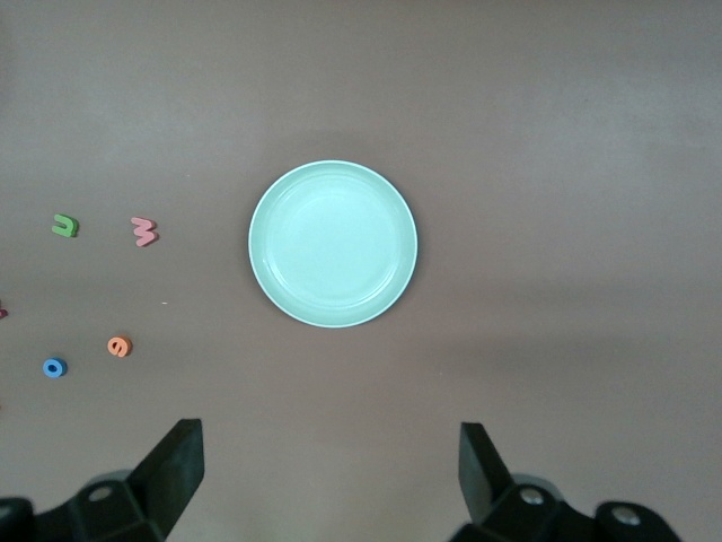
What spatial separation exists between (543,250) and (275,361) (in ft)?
1.20

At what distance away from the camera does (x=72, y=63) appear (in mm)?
500

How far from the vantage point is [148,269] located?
546 mm

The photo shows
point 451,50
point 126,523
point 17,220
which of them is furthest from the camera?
point 17,220

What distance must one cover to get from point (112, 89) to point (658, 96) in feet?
2.09

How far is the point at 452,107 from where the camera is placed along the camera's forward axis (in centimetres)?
50.8

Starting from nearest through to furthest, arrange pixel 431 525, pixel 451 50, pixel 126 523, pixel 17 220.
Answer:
1. pixel 126 523
2. pixel 451 50
3. pixel 17 220
4. pixel 431 525

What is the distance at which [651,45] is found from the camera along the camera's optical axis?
0.50 meters

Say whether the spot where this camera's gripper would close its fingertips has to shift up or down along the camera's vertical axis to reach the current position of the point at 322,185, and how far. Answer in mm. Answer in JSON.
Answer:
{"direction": "up", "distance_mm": 163}

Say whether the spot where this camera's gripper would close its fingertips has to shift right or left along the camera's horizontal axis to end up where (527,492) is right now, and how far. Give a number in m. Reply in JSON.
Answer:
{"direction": "right", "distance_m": 0.050}

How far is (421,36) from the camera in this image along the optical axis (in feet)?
1.62

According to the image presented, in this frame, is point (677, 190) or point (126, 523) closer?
point (126, 523)

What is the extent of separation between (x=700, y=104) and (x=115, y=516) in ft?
2.16

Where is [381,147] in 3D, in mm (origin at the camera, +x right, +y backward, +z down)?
(21, -517, -148)

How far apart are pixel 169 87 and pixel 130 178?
118mm

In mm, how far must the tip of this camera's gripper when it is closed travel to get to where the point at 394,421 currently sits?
444

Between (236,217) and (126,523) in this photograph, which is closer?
(126,523)

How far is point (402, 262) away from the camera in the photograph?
0.53m

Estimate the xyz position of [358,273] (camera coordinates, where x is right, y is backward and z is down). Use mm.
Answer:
(-7, -539, 1)

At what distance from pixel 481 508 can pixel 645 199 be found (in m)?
0.54

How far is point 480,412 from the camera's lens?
579 mm

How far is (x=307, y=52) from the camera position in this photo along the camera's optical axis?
49.8 centimetres

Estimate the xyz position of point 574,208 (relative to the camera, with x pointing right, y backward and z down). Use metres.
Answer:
(0.257, -0.529, -0.078)

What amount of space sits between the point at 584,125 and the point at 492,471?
1.671 feet

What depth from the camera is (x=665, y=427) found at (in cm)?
58.0

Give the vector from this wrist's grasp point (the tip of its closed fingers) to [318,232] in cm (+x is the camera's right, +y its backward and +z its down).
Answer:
(-4.4, -36.6, -10.9)

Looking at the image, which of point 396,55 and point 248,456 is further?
point 248,456
